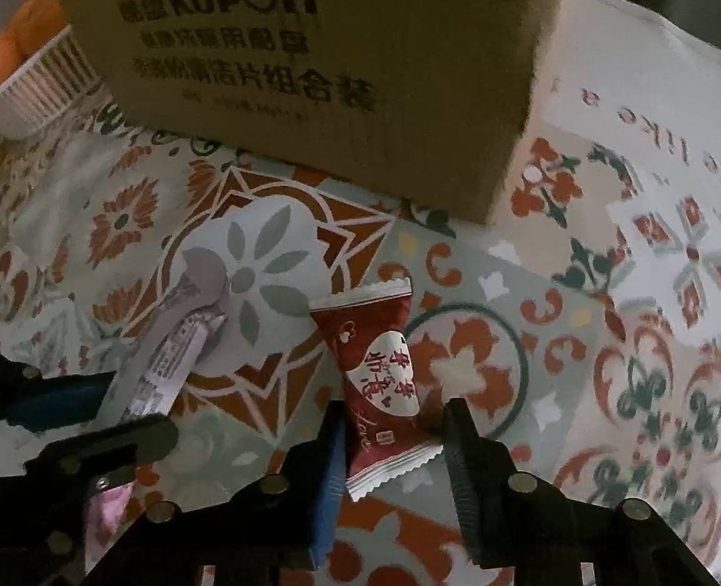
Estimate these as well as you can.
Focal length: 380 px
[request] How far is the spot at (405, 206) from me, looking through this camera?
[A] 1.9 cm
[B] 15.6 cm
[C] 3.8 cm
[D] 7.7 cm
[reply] B
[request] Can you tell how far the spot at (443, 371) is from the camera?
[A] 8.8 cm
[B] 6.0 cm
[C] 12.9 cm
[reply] C
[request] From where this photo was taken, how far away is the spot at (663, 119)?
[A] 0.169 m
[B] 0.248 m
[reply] A
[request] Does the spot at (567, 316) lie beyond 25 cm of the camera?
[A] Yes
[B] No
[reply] B
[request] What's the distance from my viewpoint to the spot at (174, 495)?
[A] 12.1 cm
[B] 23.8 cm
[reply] A
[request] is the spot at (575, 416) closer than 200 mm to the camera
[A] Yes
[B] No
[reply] A
